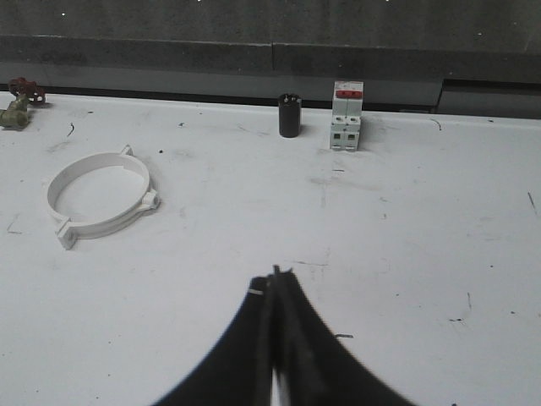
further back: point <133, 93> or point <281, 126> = point <133, 93>
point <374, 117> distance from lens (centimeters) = 58.4
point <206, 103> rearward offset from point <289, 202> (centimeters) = 15.7
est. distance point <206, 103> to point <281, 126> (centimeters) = 14.2
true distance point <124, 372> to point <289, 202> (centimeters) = 23.5
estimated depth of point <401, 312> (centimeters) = 36.7
